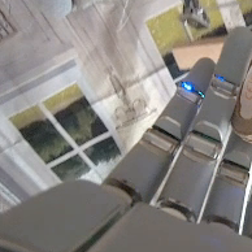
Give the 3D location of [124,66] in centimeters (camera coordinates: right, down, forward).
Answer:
(0.3, -11.7, 68.4)

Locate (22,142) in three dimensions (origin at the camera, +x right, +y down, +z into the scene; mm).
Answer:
(-212, 39, 778)

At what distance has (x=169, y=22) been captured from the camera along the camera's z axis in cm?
63.6

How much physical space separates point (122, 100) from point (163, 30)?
6.74 inches

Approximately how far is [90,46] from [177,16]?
0.621ft

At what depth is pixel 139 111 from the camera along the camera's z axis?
70.8 cm

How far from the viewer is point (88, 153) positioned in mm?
781

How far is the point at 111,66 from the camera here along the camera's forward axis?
2.272ft

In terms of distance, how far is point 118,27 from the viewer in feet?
2.160

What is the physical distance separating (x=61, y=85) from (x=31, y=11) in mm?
134

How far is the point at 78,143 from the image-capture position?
77.1 cm

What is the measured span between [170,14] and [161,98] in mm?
164

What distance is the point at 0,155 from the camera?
31.11 inches

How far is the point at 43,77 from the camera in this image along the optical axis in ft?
2.354

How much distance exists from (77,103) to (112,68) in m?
0.110

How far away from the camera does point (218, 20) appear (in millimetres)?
617

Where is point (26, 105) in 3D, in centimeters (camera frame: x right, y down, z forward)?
(-19.3, -3.5, 74.4)
